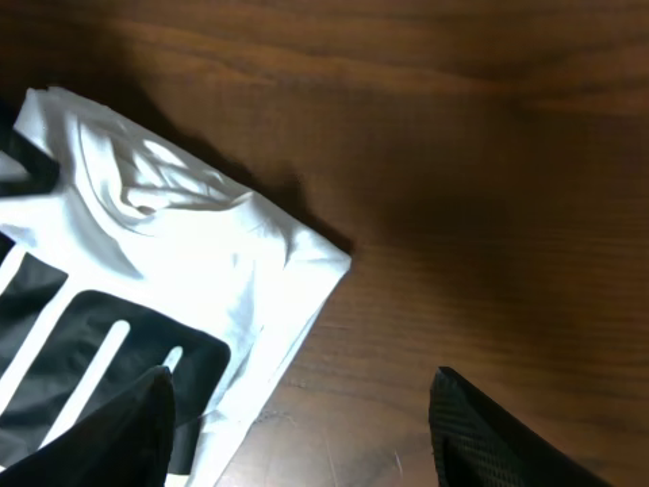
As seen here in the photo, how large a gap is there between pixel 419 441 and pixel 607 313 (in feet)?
0.381

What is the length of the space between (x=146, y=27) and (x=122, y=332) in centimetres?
18.3

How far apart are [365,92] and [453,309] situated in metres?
0.129

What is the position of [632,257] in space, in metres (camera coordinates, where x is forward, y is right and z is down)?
(0.233, 0.159, 0.007)

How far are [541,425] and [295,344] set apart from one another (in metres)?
0.129

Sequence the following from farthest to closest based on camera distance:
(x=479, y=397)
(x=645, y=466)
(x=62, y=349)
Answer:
(x=645, y=466) > (x=62, y=349) > (x=479, y=397)

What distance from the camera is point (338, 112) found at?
0.249 metres

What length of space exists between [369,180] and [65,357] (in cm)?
17.7

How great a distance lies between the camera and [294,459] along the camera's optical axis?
0.737 ft

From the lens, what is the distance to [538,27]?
25.2cm

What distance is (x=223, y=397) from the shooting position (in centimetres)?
21.7

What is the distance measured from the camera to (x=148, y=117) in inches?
9.94

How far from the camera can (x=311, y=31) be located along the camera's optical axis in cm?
25.7

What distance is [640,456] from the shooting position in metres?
0.220

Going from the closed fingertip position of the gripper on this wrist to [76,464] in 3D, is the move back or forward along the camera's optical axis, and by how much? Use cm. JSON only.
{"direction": "back", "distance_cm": 3.9}

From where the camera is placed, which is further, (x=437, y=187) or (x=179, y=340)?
(x=437, y=187)

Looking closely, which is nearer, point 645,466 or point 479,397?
point 479,397

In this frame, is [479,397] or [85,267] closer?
[479,397]

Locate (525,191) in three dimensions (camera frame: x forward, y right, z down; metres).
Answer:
(0.240, 0.107, -0.028)

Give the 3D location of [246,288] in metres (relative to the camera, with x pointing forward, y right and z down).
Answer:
(0.211, -0.038, 0.022)

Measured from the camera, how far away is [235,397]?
0.218 metres

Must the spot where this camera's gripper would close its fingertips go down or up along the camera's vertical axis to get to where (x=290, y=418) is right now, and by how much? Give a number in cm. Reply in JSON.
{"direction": "down", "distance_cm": 5.7}

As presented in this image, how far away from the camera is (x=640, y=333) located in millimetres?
228

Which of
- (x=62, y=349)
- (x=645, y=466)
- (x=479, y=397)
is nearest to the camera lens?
(x=479, y=397)

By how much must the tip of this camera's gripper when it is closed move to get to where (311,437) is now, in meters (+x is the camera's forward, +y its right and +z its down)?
(0.131, -0.002, 0.066)

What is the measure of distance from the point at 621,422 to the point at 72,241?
279 mm

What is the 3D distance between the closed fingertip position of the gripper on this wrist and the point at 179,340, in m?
0.130
